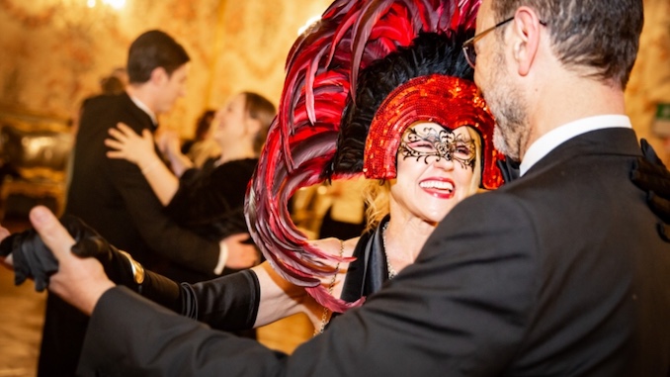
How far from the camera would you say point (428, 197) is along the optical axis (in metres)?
2.19

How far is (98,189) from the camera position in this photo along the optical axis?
137 inches

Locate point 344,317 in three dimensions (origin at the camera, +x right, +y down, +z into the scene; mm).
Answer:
(18, 248, 1283)

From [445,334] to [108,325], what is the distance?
2.11 ft

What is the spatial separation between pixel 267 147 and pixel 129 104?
182 centimetres

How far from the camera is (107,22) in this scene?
9141 mm

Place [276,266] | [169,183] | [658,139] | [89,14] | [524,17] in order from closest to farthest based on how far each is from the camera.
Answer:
[524,17]
[276,266]
[169,183]
[658,139]
[89,14]

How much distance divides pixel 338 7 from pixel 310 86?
26 centimetres

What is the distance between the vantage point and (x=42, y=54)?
876cm

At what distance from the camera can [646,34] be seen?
738cm

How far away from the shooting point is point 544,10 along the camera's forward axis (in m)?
1.40

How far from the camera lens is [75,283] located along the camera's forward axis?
1293 mm

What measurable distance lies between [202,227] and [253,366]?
7.78ft

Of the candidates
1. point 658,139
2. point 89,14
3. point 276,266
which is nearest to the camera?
point 276,266

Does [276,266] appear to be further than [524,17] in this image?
Yes

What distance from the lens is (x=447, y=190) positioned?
220 centimetres

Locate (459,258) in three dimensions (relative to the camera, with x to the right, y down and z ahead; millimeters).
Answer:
(224, 127, 1201)

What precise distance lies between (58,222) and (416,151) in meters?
1.23

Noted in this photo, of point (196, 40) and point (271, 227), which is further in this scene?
point (196, 40)

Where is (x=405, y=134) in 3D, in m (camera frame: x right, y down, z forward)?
(0.23, -0.18, 2.21)

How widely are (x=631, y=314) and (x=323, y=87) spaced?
4.10ft

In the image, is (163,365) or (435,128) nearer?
(163,365)

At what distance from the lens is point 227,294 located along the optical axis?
2076 mm
